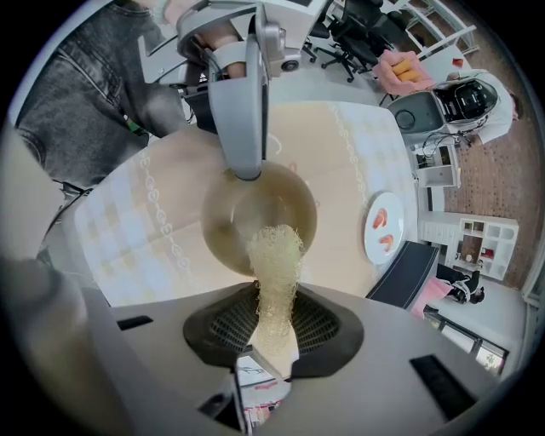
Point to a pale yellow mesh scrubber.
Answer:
(275, 265)

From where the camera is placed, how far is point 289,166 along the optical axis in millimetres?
174

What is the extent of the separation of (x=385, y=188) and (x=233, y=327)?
33.5 centimetres

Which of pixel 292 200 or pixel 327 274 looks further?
pixel 327 274

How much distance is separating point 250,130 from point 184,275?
197mm

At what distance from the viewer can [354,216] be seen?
0.208 meters

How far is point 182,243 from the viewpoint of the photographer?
152mm

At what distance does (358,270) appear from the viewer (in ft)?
0.734

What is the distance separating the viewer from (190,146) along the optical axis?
14.2cm

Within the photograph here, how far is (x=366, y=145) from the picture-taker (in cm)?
20.3

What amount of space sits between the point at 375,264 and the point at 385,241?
0.056m

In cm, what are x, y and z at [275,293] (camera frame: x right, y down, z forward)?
(0.0, 5.2, 8.3)

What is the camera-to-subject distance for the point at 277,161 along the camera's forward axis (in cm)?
16.9

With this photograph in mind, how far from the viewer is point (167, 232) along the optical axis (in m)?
0.145

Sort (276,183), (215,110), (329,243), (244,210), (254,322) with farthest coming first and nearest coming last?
(329,243), (244,210), (276,183), (254,322), (215,110)

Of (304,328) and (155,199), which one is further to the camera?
(155,199)

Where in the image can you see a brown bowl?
(227, 224)

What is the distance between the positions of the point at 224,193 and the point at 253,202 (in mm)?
45

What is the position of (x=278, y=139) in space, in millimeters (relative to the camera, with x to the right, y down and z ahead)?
(5, -115, 167)
